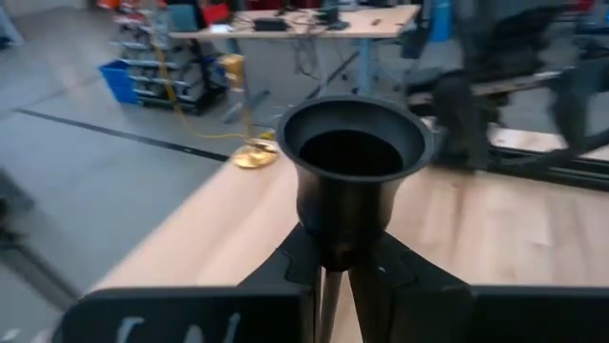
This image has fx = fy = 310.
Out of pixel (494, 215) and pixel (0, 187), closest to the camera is pixel (494, 215).
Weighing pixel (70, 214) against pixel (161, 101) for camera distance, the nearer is pixel (70, 214).
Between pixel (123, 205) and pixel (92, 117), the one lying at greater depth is pixel (92, 117).
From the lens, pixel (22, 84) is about 4.38 m away.
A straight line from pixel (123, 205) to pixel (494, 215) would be 2.20 m long.
